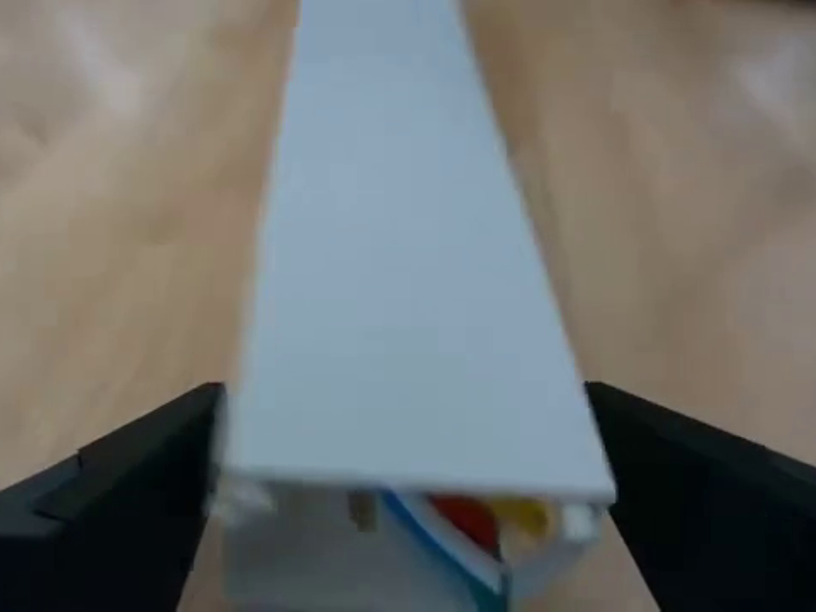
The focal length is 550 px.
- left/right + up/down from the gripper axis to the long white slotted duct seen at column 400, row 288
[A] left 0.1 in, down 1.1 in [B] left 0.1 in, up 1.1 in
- [B] left 0.1 in, up 1.1 in
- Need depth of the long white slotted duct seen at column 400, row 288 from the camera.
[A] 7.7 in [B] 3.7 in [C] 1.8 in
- [B] 3.7 in
